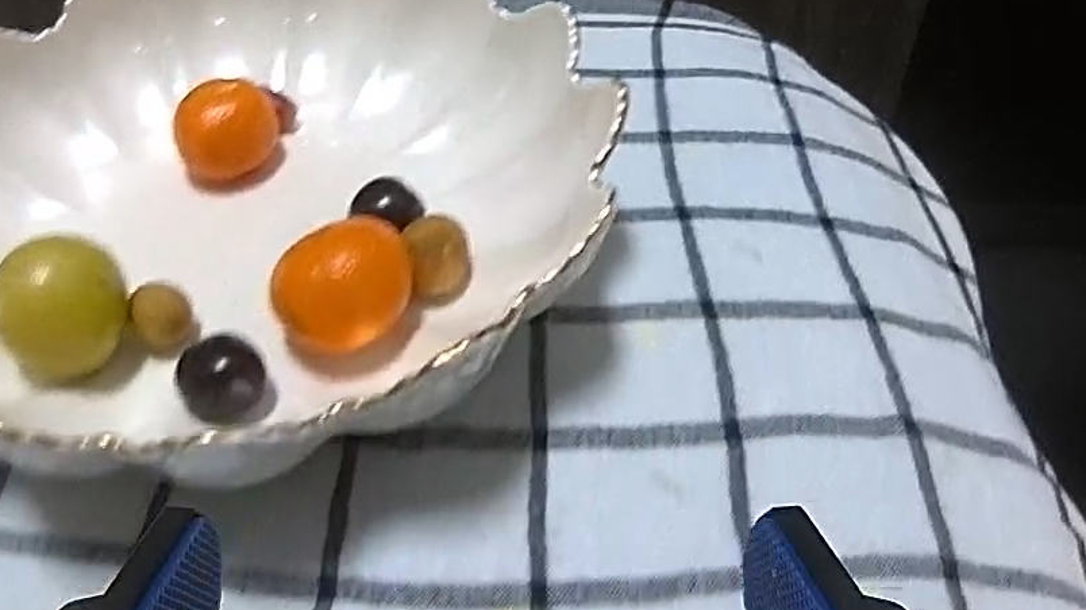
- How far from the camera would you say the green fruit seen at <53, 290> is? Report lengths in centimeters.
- Its depth is about 23.6 cm.
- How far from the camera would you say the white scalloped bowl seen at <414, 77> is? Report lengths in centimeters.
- Its depth is about 36.1 cm.
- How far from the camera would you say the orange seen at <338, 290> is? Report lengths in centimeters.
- Its depth is about 25.0 cm.
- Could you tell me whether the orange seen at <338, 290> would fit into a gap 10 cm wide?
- yes
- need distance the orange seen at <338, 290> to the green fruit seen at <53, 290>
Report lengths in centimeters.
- Best guess: 9.1 cm.
